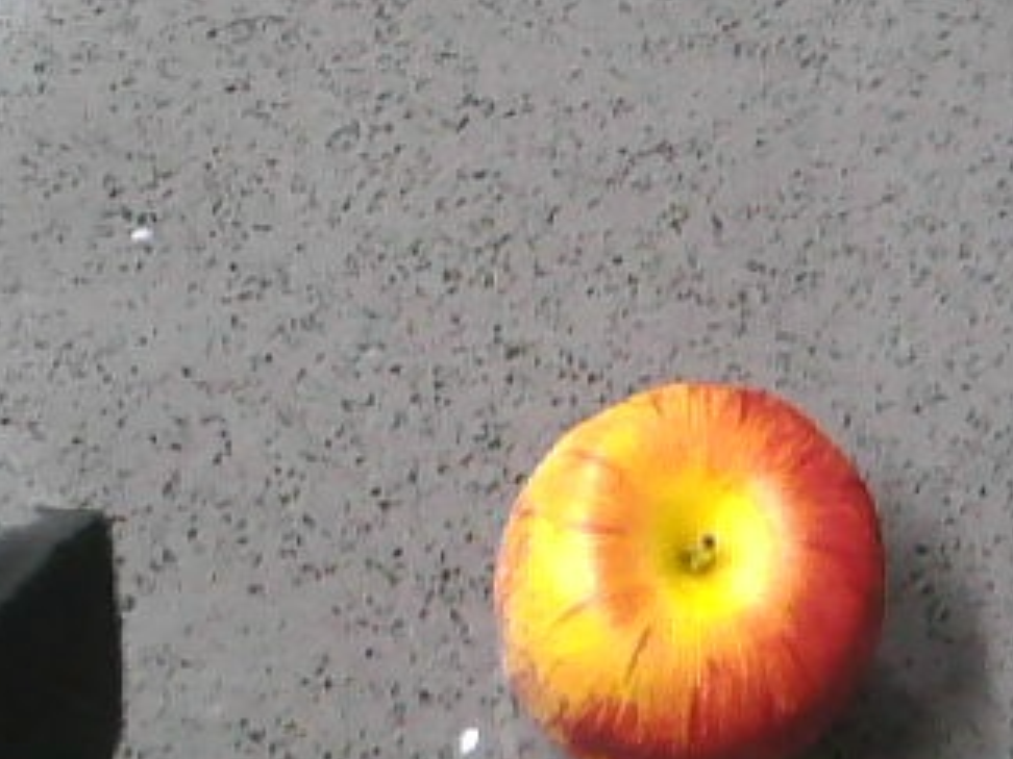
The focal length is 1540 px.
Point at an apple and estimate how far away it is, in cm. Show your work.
Location: (692, 545)
Edge pixels: (495, 585), (883, 585)
Apparent size = 883 − 495 = 388 px
Physical size ≈ 6.9 cm
Depth = focal length × physical size / apparent size = 1540 × 6.9 / 388 = 27.4 cm
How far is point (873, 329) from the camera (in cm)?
36.8
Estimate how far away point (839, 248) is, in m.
0.379
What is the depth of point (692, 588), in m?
0.270
